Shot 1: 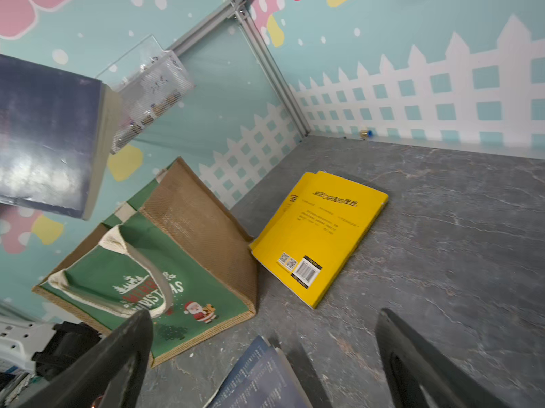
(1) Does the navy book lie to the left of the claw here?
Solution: yep
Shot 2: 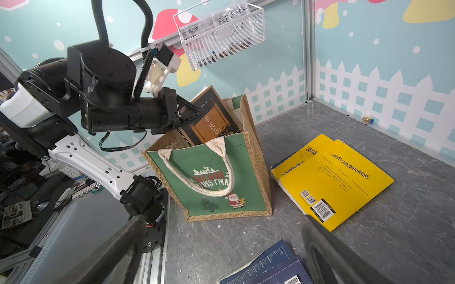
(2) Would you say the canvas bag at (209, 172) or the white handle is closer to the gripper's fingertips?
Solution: the white handle
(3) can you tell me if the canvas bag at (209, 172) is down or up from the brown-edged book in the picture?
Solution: down
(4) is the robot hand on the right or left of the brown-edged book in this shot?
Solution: right
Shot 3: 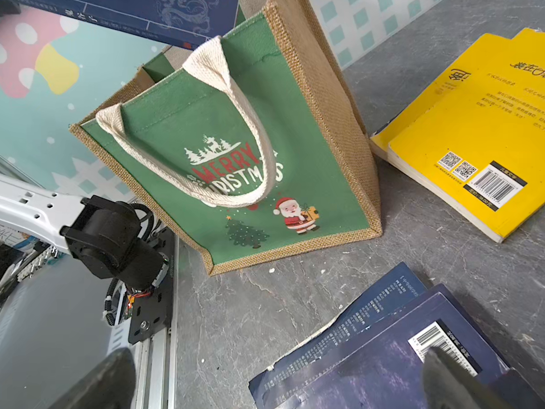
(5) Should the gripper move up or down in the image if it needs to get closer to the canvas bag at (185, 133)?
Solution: up
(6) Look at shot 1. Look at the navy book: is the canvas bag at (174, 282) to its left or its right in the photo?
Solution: right
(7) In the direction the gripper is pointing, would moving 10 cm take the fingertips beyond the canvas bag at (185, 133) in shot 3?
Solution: nope
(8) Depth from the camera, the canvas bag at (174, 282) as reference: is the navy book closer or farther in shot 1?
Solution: closer
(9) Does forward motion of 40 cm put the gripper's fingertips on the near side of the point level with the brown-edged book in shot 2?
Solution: nope
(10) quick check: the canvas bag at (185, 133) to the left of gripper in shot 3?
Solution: yep
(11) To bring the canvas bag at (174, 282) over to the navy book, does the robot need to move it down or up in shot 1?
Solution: up
